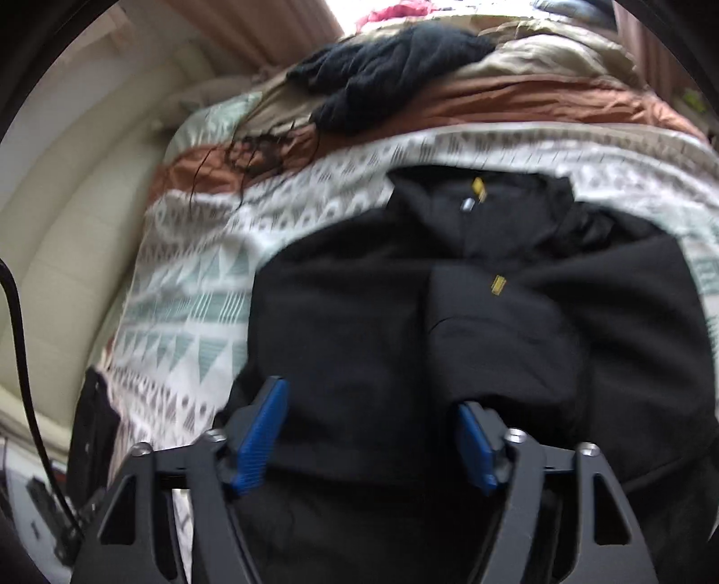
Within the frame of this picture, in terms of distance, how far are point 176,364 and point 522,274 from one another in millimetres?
540

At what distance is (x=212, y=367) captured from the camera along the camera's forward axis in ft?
1.207

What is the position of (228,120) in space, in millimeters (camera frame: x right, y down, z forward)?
(-368, -528, 582)

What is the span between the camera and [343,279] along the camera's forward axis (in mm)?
317

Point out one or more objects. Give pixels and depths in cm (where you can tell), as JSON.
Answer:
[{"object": "patterned bedspread", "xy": [189, 315], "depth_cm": 46.8}, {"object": "black cable", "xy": [18, 342]}, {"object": "black jacket", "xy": [472, 324]}]

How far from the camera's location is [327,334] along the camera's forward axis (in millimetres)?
288

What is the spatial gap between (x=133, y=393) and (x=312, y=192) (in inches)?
22.77

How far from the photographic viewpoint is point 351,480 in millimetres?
214

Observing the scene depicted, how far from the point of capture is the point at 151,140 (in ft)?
2.237

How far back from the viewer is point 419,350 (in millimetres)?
249

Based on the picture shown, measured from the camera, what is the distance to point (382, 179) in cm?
41.4

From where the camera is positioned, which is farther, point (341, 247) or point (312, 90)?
point (312, 90)

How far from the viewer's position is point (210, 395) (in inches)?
13.49

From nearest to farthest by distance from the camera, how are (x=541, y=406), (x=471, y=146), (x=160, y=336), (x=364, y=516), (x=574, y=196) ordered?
(x=541, y=406) → (x=364, y=516) → (x=574, y=196) → (x=471, y=146) → (x=160, y=336)

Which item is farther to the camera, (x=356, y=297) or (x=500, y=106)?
(x=500, y=106)

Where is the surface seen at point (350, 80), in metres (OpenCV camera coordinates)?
(-0.022, -0.501, 0.460)

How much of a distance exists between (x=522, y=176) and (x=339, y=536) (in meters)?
0.467

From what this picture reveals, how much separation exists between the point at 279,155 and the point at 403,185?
40.3 centimetres
